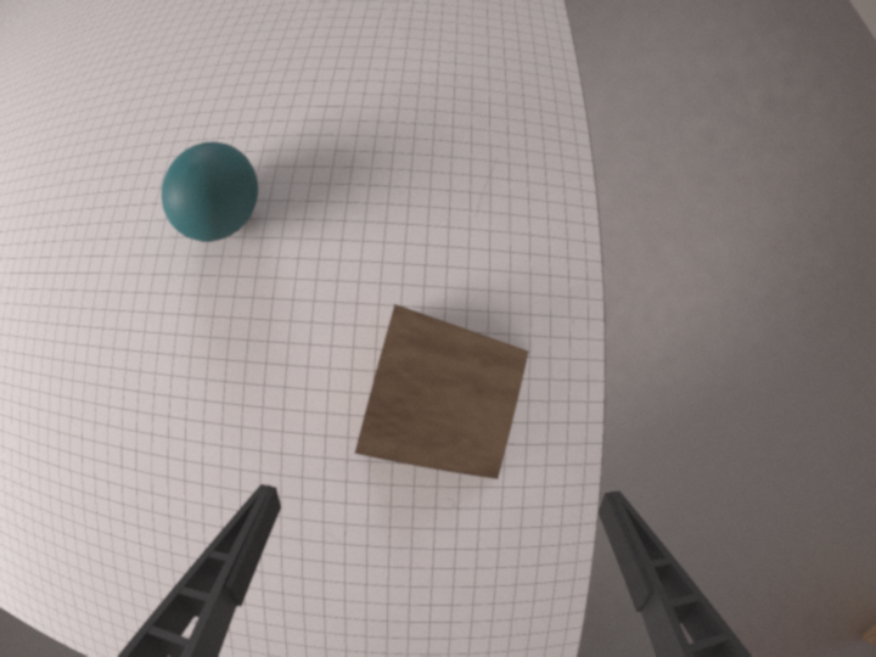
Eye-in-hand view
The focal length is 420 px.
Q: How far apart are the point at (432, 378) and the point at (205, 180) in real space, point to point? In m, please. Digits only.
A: 0.114
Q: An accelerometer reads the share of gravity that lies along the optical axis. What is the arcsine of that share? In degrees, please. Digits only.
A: 80
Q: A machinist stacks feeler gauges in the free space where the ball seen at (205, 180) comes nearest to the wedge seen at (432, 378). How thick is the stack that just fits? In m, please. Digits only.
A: 0.072
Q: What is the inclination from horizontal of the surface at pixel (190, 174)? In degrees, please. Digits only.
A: 9
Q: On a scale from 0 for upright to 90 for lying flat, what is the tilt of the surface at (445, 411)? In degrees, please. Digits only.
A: 69
